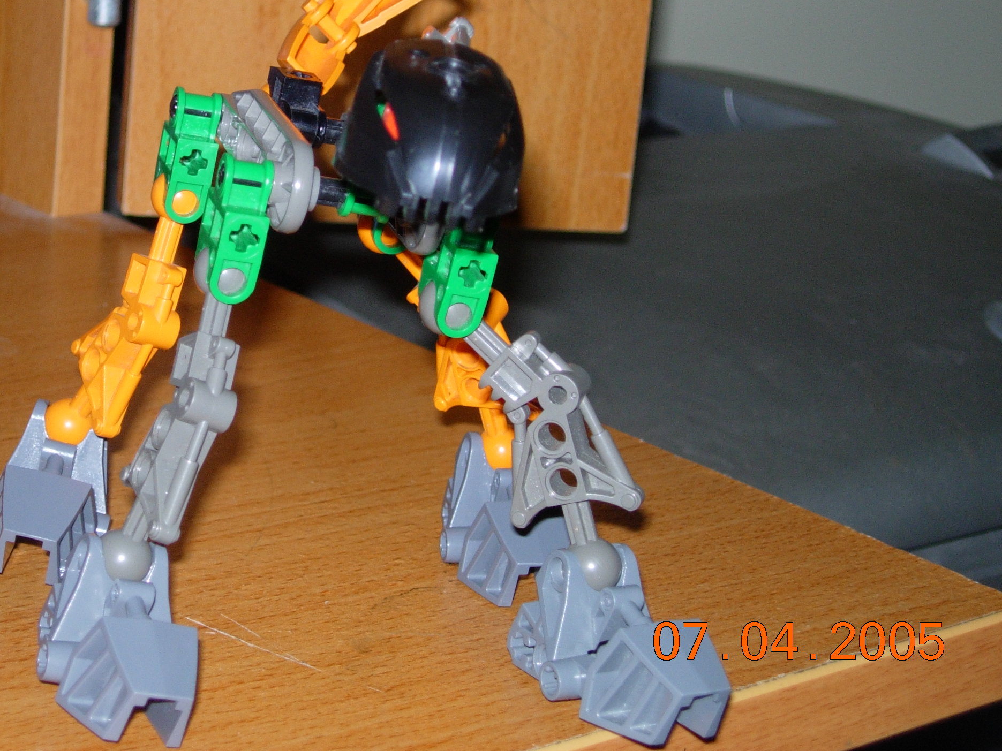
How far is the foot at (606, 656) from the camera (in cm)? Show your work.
Opposite edges: (539, 568), (712, 737)
Actual span ≈ 4.1 cm
Span in the image = √((712 − 539)² + (737 − 568)²) = 242 px
Focal length ≈ 2880 px
Depth = focal length × actual span ÷ span in the image = 2880 × 4.1 ÷ 242 = 48.8 cm
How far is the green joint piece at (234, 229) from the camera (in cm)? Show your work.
Opposite edges: (250, 161), (217, 300)
Actual span ≈ 2.4 cm
Span in the image = √((250 − 217)² + (300 − 161)²) = 143 px
Depth = focal length × actual span ÷ span in the image = 2880 × 2.4 ÷ 143 = 48.3 cm
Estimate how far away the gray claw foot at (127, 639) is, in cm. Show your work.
Opposite edges: (111, 532), (111, 741)
Actual span ≈ 3.4 cm
Span in the image = 741 − 532 = 209 px
Depth = focal length × actual span ÷ span in the image = 2880 × 3.4 ÷ 209 = 46.9 cm
